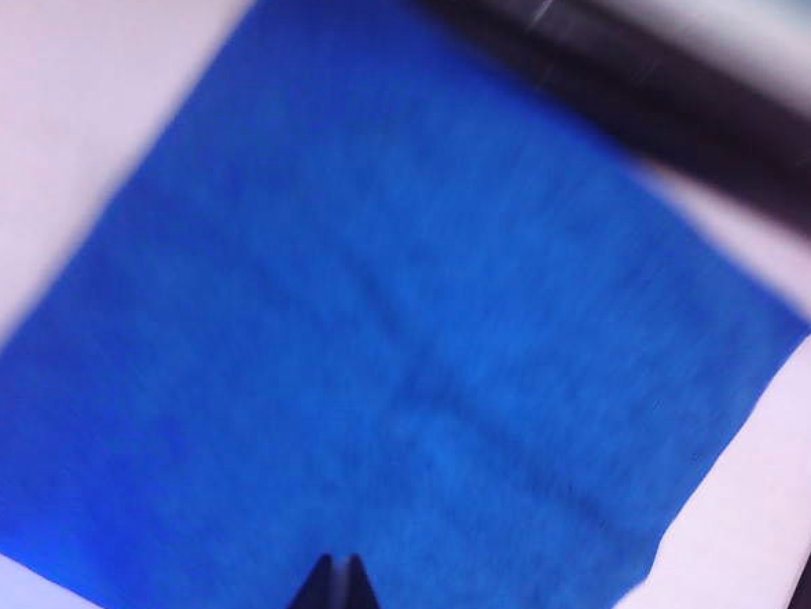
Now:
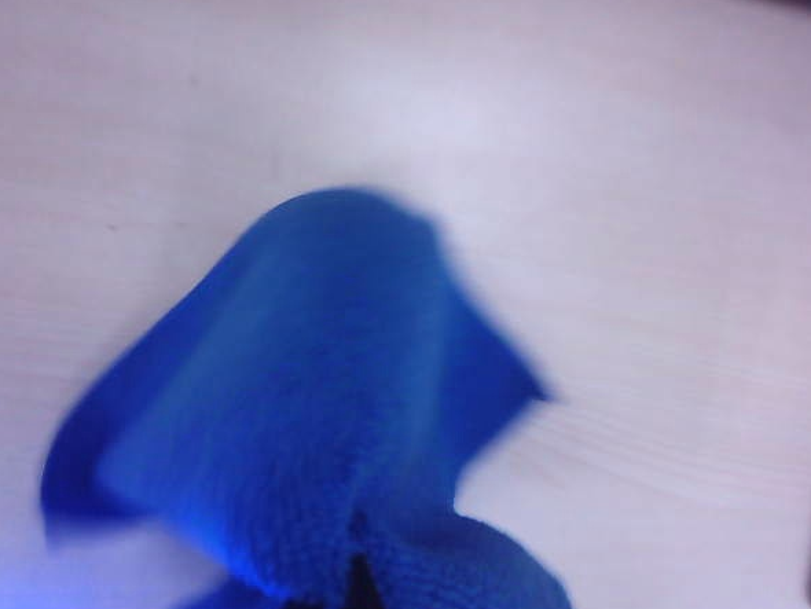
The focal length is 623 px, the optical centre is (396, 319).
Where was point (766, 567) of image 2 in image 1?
out of view
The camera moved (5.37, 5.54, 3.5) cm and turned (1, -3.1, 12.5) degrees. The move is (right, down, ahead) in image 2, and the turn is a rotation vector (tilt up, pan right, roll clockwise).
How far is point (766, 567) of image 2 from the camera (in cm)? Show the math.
In image 1: out of view, so can't triangulate
Depth ≈ 28.9 cm
